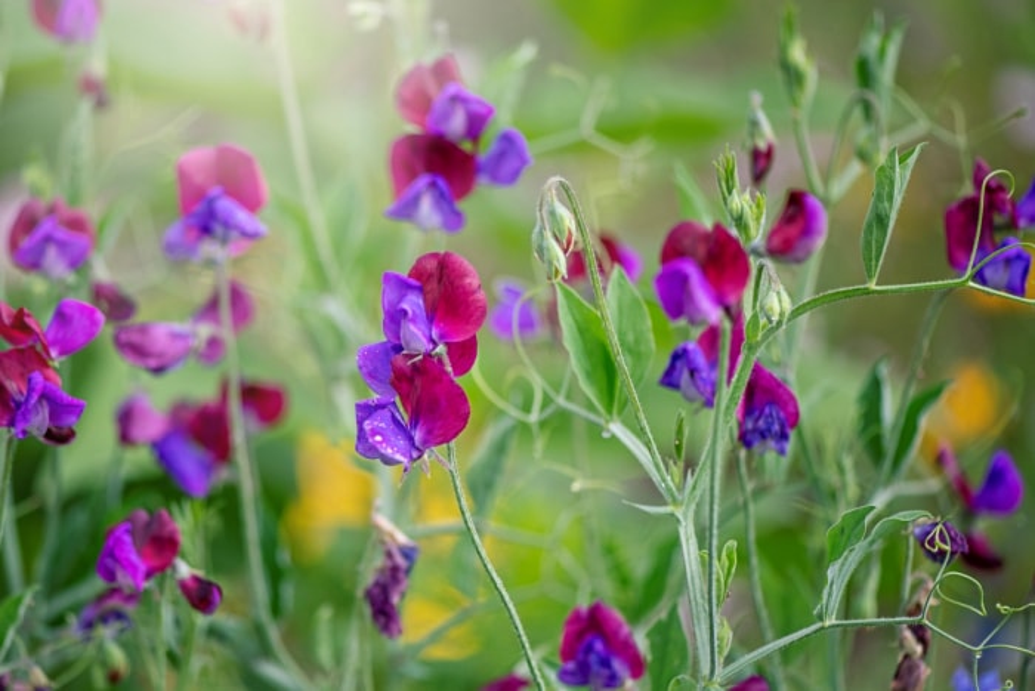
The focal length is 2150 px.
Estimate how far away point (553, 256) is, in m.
0.625
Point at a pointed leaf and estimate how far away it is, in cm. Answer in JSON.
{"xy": [630, 329], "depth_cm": 69.6}
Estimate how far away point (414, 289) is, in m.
0.639
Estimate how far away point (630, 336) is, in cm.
69.6
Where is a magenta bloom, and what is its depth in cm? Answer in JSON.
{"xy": [216, 203], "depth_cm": 76.7}
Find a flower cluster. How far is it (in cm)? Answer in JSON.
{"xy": [710, 299], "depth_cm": 66.8}
